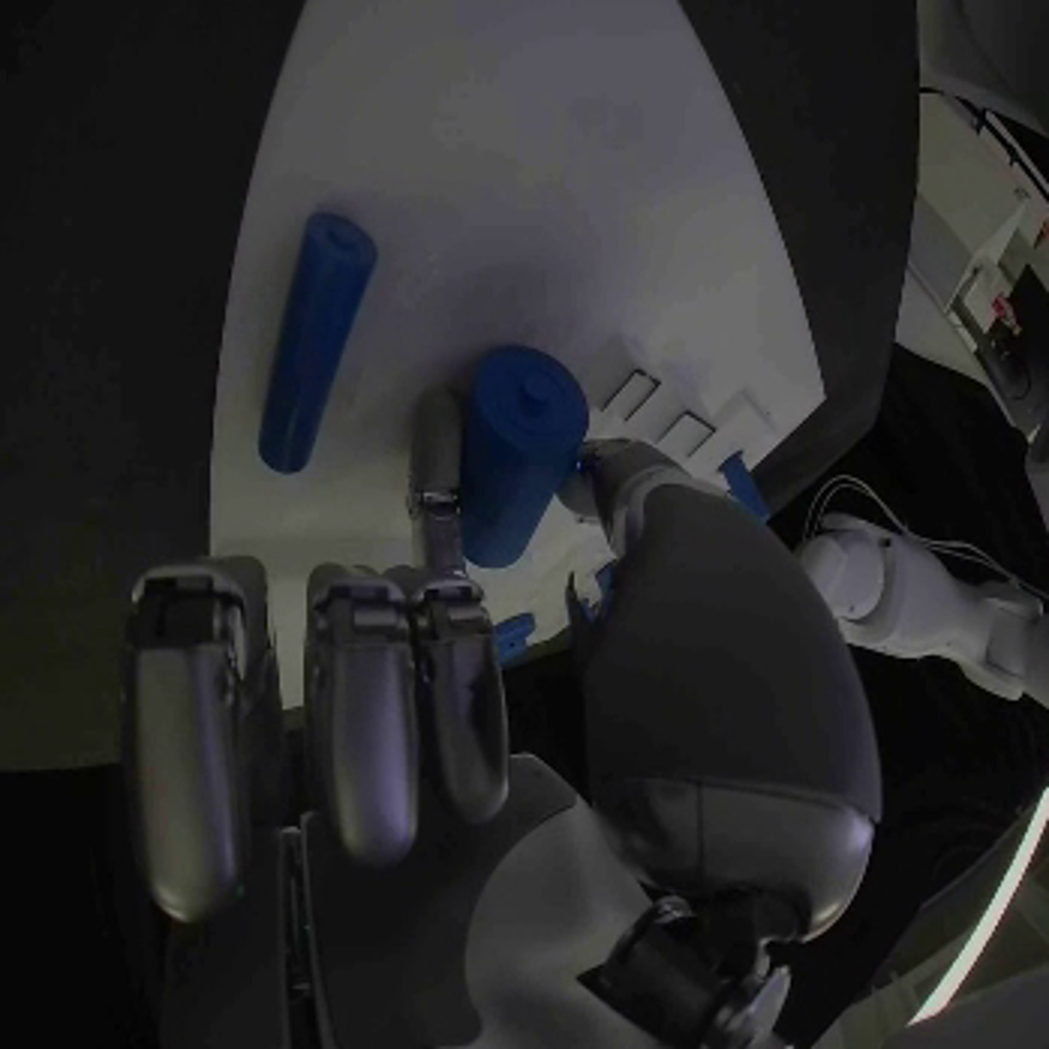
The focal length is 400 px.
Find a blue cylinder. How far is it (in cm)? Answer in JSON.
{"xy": [338, 256], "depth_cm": 6.1}
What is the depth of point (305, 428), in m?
0.084
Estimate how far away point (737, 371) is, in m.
0.180
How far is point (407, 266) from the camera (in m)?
0.082
